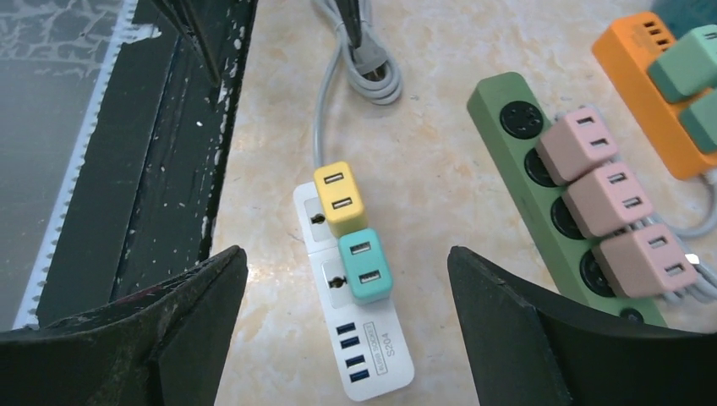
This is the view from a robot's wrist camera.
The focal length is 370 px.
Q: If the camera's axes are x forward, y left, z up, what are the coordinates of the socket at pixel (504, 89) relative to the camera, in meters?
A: 0.315, -0.126, 0.101
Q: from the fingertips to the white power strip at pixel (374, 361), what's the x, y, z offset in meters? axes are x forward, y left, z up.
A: 0.093, -0.015, -0.083
